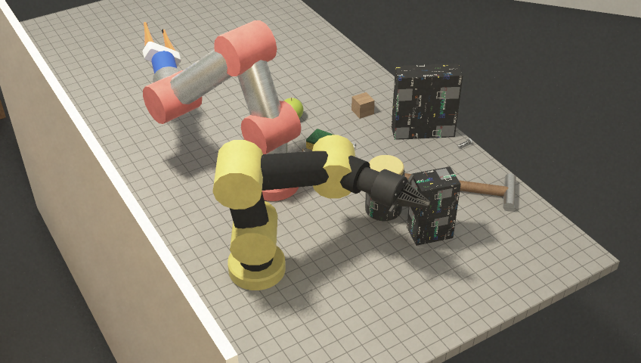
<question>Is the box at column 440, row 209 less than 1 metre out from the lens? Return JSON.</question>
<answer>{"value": false}</answer>
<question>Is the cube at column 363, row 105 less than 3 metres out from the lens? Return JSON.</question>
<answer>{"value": true}</answer>
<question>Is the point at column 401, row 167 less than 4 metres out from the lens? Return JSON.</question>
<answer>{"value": true}</answer>
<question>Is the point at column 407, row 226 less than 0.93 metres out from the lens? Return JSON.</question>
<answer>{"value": false}</answer>
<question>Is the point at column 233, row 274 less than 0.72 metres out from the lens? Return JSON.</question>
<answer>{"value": false}</answer>
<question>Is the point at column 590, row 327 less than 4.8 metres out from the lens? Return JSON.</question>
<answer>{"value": true}</answer>
